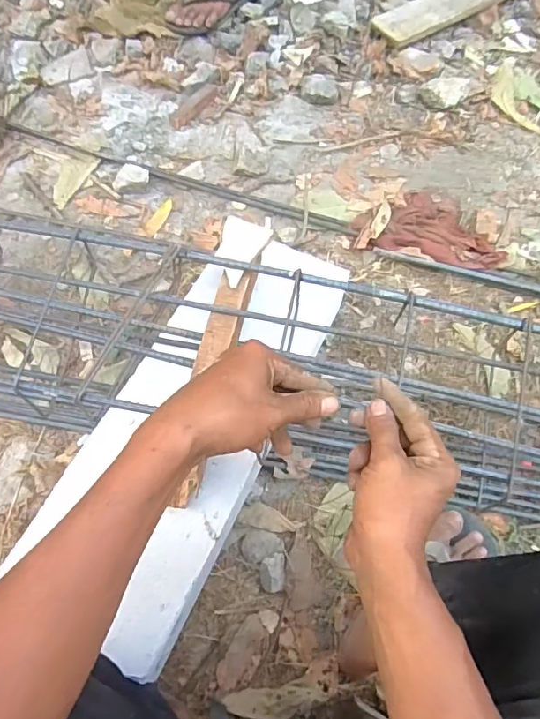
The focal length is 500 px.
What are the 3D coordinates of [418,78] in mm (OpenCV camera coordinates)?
(336, -633, 1154)

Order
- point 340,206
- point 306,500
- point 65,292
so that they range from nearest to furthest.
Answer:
1. point 306,500
2. point 65,292
3. point 340,206

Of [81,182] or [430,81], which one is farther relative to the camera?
[430,81]

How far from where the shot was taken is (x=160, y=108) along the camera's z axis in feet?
3.65

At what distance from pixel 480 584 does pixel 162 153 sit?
0.96 meters

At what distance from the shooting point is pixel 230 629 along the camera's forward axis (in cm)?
64.7

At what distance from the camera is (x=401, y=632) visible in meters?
0.31

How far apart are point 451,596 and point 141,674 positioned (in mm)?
325

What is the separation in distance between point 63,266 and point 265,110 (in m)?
0.56

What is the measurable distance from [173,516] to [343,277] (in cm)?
45.0

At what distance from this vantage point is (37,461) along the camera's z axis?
700 mm

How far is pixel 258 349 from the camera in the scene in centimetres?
37.1

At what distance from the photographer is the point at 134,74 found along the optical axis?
115.3 cm

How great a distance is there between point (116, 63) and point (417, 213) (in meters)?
0.77

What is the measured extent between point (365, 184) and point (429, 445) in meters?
0.76

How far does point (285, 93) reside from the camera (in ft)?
3.72

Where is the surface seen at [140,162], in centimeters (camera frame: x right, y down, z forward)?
(-26.3, -39.9, 103.3)

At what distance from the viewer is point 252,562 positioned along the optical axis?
0.68 meters

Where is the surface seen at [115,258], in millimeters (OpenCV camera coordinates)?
(-282, -183, 921)

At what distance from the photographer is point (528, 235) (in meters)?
0.97

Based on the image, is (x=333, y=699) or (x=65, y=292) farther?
(x=65, y=292)

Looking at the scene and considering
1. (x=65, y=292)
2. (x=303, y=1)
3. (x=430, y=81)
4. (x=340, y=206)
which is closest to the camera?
(x=65, y=292)
